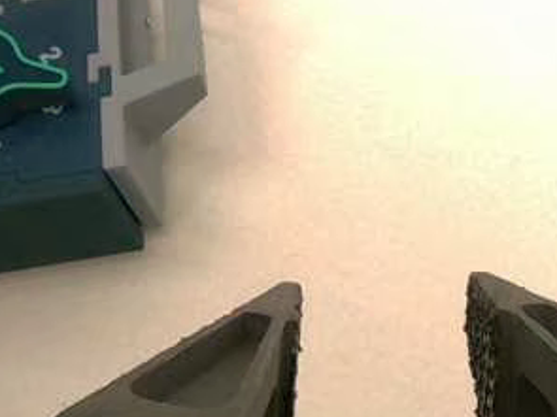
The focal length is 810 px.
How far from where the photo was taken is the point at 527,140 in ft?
1.462

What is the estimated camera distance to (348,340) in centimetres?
41.3

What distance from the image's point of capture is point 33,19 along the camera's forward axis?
41.1 centimetres

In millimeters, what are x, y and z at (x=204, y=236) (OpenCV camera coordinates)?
(-39, 15, 446)

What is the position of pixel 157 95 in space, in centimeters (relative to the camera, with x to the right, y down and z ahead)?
(-5.9, -5.7, 40.3)

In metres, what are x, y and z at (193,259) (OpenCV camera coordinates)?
(-0.045, 0.027, 0.441)

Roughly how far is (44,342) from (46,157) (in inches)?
4.29

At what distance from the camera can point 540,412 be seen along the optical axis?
4.30 inches

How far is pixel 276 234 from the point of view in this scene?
0.441 metres

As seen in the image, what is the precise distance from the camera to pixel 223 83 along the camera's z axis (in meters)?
0.484

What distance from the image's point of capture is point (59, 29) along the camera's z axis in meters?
0.407

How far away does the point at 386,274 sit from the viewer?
0.425 metres

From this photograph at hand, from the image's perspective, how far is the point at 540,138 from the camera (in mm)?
445

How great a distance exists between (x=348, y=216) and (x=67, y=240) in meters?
0.148

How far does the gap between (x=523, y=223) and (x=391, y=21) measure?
0.499 feet
